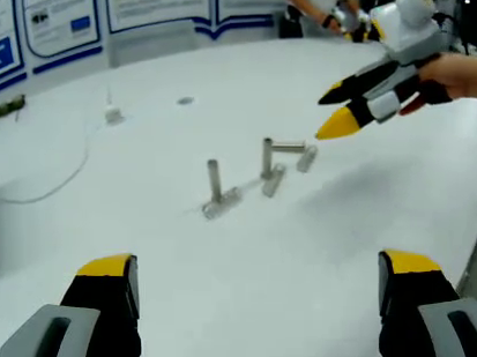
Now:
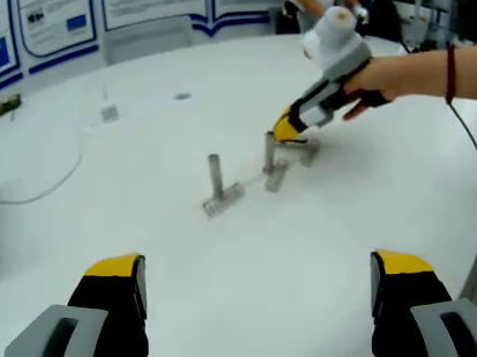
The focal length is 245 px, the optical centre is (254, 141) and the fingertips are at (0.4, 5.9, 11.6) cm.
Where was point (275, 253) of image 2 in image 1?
[271, 255]
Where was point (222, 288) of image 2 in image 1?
[218, 287]
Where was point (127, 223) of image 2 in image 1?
[127, 224]
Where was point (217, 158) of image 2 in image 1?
[216, 164]
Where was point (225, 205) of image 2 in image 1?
[223, 208]
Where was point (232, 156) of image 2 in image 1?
[231, 161]
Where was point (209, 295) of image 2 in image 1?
[205, 294]
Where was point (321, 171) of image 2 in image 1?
[318, 177]
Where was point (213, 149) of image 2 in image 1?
[212, 154]
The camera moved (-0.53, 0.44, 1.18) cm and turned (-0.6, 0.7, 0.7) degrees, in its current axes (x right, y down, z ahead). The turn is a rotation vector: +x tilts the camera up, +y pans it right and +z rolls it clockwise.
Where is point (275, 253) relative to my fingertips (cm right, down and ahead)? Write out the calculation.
Match in image 1: (271, 255)
Lens distortion: small
With the camera's turn undone = (271, 255) rotated by (0.6, -0.7, -0.7) degrees = (269, 252)
Parallax in x = 269 − 275 = -6 px, too small to triangulate
Depth by eye ≈ 21.8 cm
Right of the camera ≈ 2.0 cm
Down from the camera ≈ 10.8 cm
Offset = (right, down, depth) − fingertips = (2.0, 10.8, 21.8) − (0.4, 5.9, 11.6) = (1.6, 4.9, 10.2) cm
Between the fingers? no
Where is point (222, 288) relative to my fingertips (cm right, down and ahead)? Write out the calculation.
Match in image 1: (218, 287)
Lens distortion: too large to triangulate
Depth by eye ≈ 18.6 cm
Right of the camera ≈ -2.8 cm
Down from the camera ≈ 12.9 cm
Offset = (right, down, depth) − fingertips = (-2.8, 12.9, 18.6) − (0.4, 5.9, 11.6) = (-3.2, 7.0, 7.0) cm
Between the fingers? no
